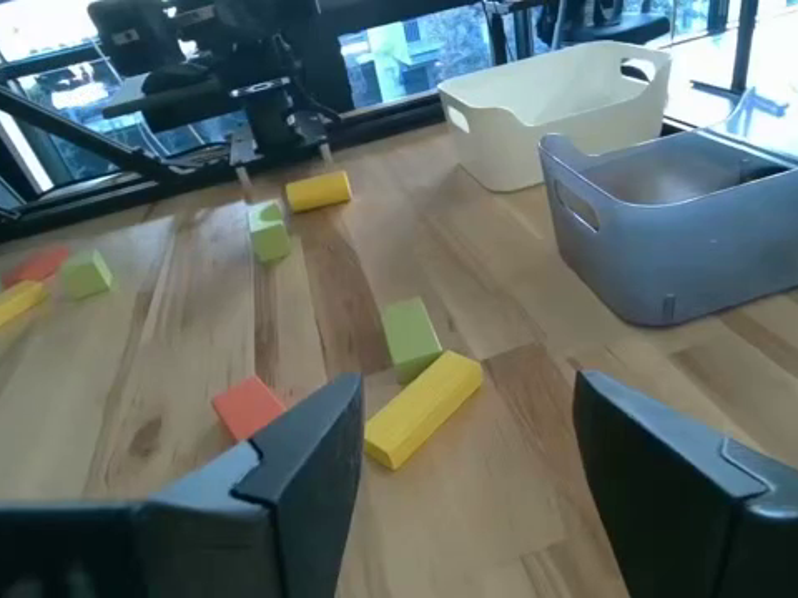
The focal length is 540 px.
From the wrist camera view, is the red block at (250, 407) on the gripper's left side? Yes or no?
yes

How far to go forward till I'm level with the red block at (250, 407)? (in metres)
0.161

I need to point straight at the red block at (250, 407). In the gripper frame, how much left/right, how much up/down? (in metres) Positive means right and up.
(-0.106, -0.104)

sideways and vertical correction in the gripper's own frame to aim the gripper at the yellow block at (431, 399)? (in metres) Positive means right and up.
(-0.007, -0.091)

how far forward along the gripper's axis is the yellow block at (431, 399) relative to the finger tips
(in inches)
5.9

